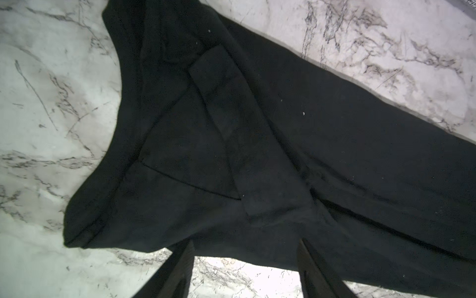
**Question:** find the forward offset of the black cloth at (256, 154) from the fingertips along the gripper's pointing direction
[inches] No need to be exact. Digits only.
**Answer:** 3

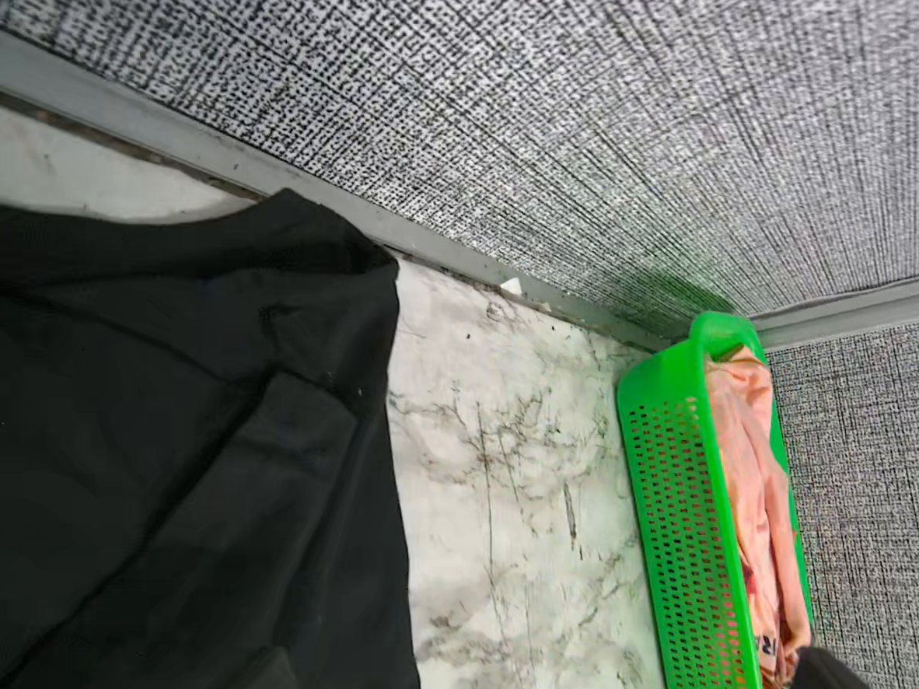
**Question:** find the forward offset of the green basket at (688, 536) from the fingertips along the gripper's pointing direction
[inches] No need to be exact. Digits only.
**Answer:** 11

